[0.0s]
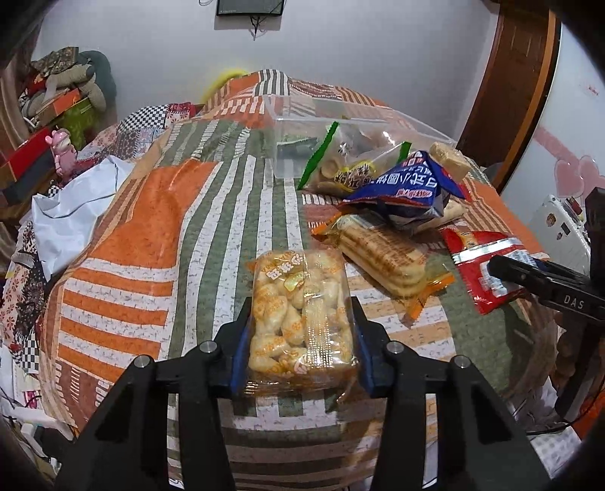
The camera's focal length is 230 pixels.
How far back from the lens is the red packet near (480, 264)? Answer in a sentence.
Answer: The range from the camera to the red packet near (480, 264) is 6.4 inches.
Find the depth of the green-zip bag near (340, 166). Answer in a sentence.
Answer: In camera coordinates, the green-zip bag near (340, 166) has a depth of 8.1 inches.
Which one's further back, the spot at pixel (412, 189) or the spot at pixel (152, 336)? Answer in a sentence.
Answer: Between the spot at pixel (412, 189) and the spot at pixel (152, 336), the greater distance from the camera belongs to the spot at pixel (412, 189).
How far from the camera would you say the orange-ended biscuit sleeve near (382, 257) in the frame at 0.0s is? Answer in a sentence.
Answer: The camera sees the orange-ended biscuit sleeve near (382, 257) in the frame at 0.0s at a depth of 5.7 inches.
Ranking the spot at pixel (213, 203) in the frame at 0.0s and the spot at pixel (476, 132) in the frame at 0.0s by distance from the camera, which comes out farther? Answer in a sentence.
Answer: From the camera's viewpoint, the farther of the spot at pixel (213, 203) in the frame at 0.0s and the spot at pixel (476, 132) in the frame at 0.0s is the spot at pixel (476, 132) in the frame at 0.0s.
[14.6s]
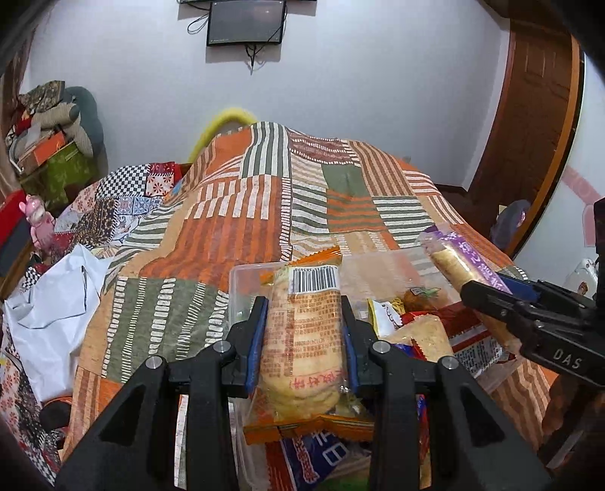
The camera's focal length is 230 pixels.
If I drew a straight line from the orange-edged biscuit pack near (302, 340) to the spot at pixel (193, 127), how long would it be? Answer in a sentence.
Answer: The real-world distance between the orange-edged biscuit pack near (302, 340) and the spot at pixel (193, 127) is approximately 56.7 inches.
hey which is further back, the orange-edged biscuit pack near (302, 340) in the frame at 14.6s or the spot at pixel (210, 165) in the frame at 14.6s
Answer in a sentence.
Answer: Measured from the camera, the farther of the orange-edged biscuit pack near (302, 340) in the frame at 14.6s and the spot at pixel (210, 165) in the frame at 14.6s is the spot at pixel (210, 165) in the frame at 14.6s.
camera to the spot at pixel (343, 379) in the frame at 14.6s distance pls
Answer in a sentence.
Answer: The spot at pixel (343, 379) in the frame at 14.6s lies at roughly 3.1 inches from the camera.
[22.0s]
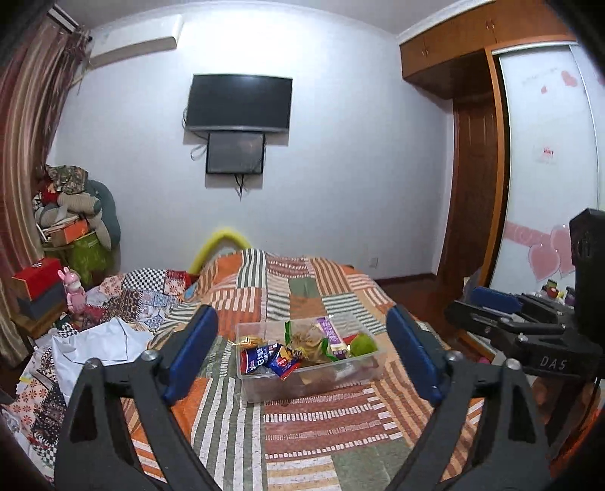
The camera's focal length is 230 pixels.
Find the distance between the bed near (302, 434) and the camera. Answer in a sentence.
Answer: The bed near (302, 434) has a depth from the camera of 9.9 inches.
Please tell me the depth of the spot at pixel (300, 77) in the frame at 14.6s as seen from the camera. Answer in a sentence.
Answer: Measured from the camera, the spot at pixel (300, 77) in the frame at 14.6s is 42.7 inches away.
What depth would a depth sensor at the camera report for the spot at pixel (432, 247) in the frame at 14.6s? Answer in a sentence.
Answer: The camera's distance to the spot at pixel (432, 247) in the frame at 14.6s comes out to 6.2 inches.
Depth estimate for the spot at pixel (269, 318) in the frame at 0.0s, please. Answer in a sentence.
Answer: The range from the camera to the spot at pixel (269, 318) in the frame at 0.0s is 3.6 inches.
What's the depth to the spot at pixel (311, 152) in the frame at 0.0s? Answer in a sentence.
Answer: The depth of the spot at pixel (311, 152) in the frame at 0.0s is 9.1 inches.
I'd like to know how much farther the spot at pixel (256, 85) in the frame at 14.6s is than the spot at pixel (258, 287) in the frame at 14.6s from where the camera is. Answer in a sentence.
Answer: The distance from the camera to the spot at pixel (256, 85) in the frame at 14.6s exceeds that to the spot at pixel (258, 287) in the frame at 14.6s by 34.8 inches.
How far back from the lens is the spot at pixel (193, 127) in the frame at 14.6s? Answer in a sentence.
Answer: The estimated depth of the spot at pixel (193, 127) in the frame at 14.6s from the camera is 45.0 inches.
